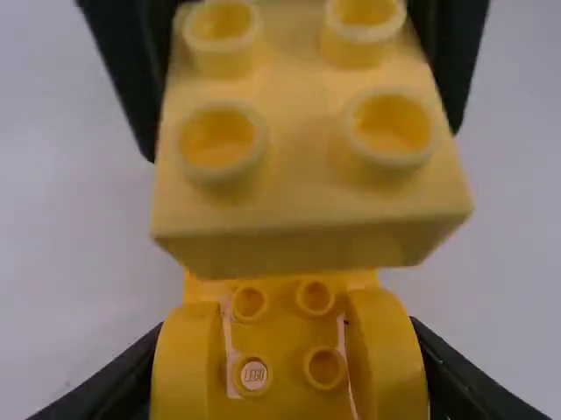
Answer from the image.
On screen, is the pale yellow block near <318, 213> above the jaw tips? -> yes
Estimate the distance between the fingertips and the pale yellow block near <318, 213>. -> ~0.07 meters
